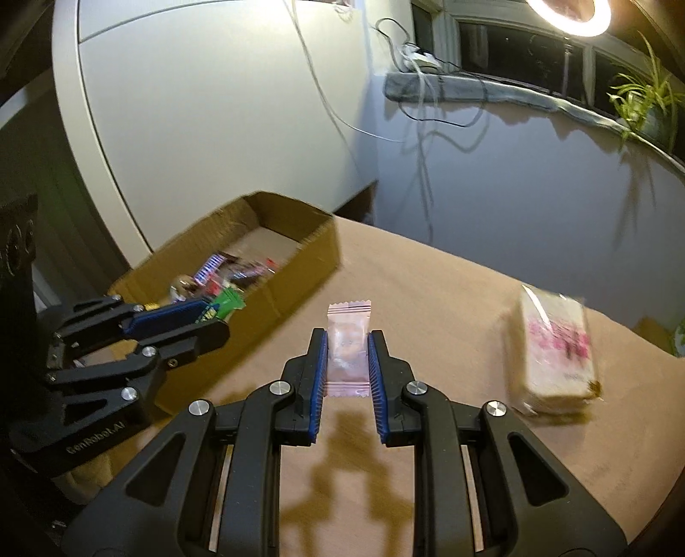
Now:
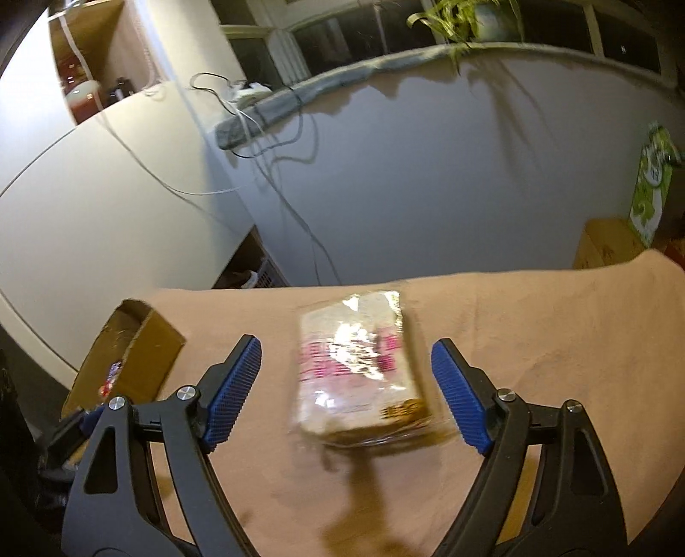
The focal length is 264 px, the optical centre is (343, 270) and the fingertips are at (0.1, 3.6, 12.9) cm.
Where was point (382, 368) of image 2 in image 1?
[579, 356]
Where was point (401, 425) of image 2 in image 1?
[584, 399]
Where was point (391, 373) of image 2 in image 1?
[585, 361]
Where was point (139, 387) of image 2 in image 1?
[278, 297]
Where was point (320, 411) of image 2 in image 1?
[542, 376]
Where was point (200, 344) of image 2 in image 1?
[366, 276]
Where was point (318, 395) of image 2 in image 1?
[542, 361]
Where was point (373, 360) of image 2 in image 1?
[574, 348]
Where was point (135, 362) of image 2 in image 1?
[294, 266]
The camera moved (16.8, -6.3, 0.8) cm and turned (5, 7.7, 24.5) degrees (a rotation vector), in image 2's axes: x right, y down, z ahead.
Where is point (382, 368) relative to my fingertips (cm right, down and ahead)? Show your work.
Match in image 1: (579, 356)
Lens distortion: too large to triangulate
Depth ≈ 16.0 cm
Right of the camera ≈ 2.5 cm
Down from the camera ≈ 6.3 cm
Offset = (right, down, depth) - fingertips = (2.5, 6.3, 16.0) - (0.1, 3.6, 12.9) = (2.4, 2.7, 3.1) cm
Between the fingers? no
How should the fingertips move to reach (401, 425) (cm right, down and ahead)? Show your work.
Match in image 1: (584, 399)
Lens distortion: too large to triangulate
Depth ≈ 13.3 cm
Right of the camera ≈ 3.4 cm
Down from the camera ≈ 9.1 cm
Offset = (right, down, depth) - fingertips = (3.4, 9.1, 13.3) - (0.1, 3.6, 12.9) = (3.3, 5.5, 0.4) cm
Between the fingers? no
